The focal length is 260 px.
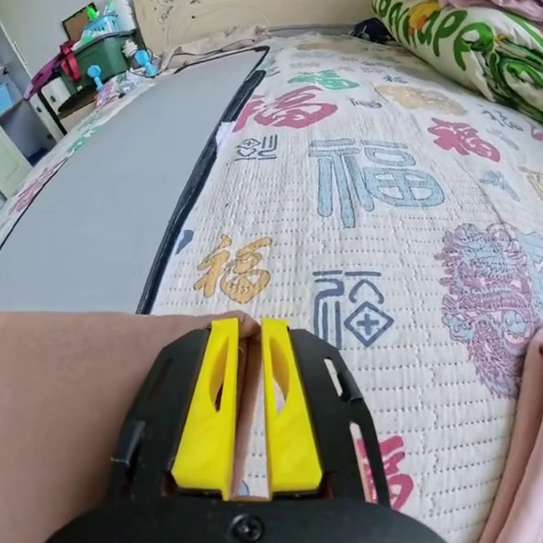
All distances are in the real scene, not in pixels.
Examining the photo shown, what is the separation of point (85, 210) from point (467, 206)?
0.748 m

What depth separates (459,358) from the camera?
0.786 feet

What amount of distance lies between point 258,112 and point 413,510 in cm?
85.0

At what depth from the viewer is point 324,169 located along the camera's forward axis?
1.518ft

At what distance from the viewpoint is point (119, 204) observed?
1.551ft

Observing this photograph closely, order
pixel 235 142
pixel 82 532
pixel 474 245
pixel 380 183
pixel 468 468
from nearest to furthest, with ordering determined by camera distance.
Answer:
pixel 82 532 < pixel 468 468 < pixel 474 245 < pixel 380 183 < pixel 235 142

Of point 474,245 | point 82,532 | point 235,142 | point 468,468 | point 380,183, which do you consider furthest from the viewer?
point 235,142

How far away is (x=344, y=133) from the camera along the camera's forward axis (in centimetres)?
54.4

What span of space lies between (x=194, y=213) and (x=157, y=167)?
0.209 meters

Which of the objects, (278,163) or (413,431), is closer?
(413,431)

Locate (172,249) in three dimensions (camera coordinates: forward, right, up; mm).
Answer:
(387, -149, 38)

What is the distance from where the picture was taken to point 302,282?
32.5 cm

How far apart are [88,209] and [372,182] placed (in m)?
0.568

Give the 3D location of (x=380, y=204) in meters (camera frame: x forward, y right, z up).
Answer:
(0.394, 0.168, 0.109)

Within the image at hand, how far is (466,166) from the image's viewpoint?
45.4 cm

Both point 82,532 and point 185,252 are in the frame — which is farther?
point 185,252

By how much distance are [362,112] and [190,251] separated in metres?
0.580

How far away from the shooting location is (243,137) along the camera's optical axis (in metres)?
0.580

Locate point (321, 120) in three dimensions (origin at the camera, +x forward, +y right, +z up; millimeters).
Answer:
(595, 123, 369)

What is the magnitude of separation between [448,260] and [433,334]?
4.72 inches

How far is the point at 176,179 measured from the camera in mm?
484

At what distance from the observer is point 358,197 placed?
406mm

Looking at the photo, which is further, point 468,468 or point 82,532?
point 468,468
